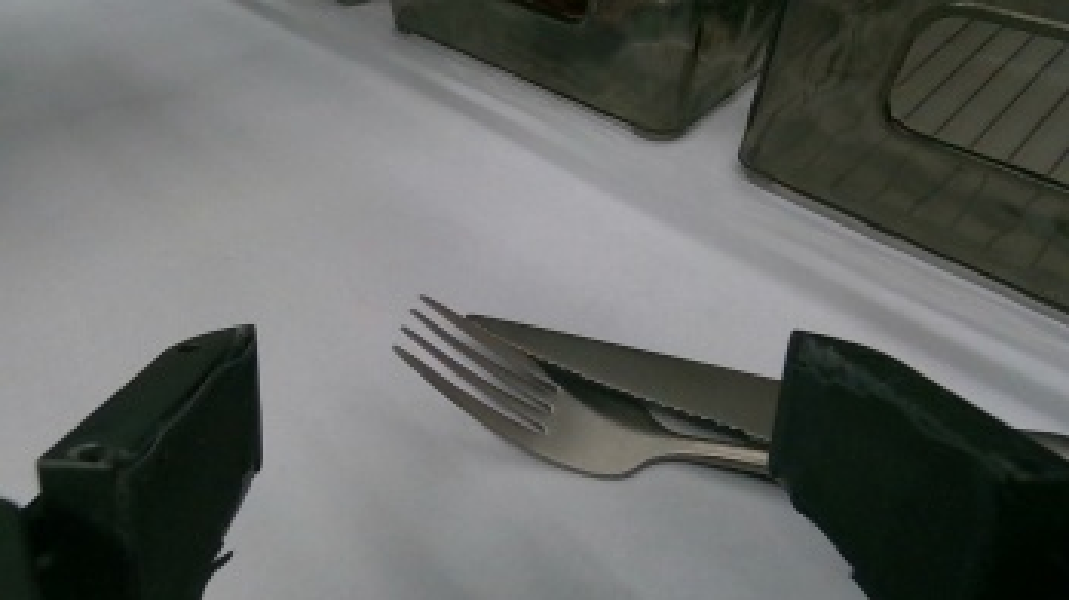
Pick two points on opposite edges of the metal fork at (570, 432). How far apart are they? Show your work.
Actual size: about 2.1 cm
Opposite edges: (557, 462), (593, 384)
Size in the image = sqrt((593 - 557)^2 + (462 - 384)^2) = 86 px
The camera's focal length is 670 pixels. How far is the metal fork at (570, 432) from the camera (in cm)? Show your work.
Depth = focal length * actual size / size in the image = 670 * 2.1 / 86 = 16.4 cm
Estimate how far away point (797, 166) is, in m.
0.189
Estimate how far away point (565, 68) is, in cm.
23.5
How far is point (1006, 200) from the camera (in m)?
0.153
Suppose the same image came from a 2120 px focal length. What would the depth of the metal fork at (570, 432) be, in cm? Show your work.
Depth = focal length * actual size / size in the image = 2120 * 2.1 / 86 = 51.8 cm
